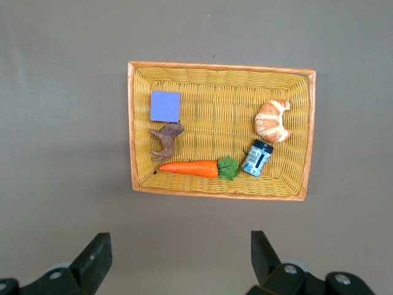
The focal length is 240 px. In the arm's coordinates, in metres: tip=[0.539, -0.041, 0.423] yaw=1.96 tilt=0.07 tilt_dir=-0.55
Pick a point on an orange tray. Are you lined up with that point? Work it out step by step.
Orange tray: pixel (130, 123)
Going straight down, the gripper lands at: (201, 146)
Gap right in the image ≈ -0.146 m
Gap up in the image ≈ 0.061 m
Image right, in the arm's axes = (cos(yaw), sin(yaw)) = (cos(1.96), sin(1.96)) = (-0.379, 0.925)
Image up, in the arm's axes = (-sin(yaw), cos(yaw)) = (-0.925, -0.379)
Move = gap right × image right + gap up × image up = -0.146 × (-0.379, 0.925) + 0.061 × (-0.925, -0.379) = (-0.001, -0.158) m
Target = tip + move = (0.539, -0.041) + (-0.001, -0.158) = (0.538, -0.199) m
Distance to move = √((-0.001)² + (-0.158)²) = 0.158 m
Lined up (within 0.02 m)? 0.158 ≥ 0.02, so no
